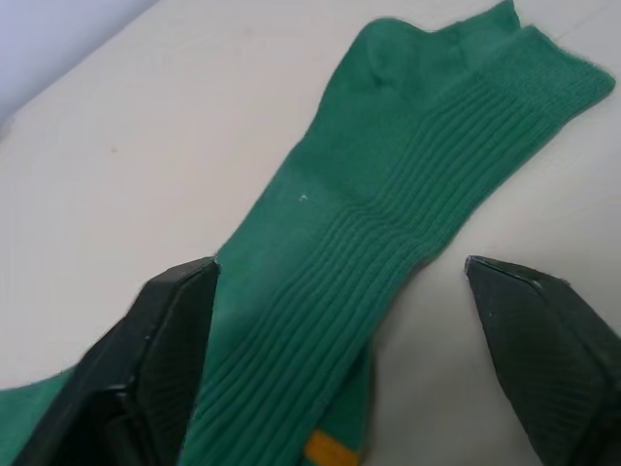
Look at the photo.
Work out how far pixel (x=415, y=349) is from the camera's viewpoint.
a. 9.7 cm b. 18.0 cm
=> a
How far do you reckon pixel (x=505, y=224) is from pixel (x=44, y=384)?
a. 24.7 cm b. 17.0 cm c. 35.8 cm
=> b
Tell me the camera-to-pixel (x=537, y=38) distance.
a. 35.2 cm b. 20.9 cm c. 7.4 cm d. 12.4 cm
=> d
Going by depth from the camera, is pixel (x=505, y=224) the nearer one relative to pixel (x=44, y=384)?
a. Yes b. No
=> a
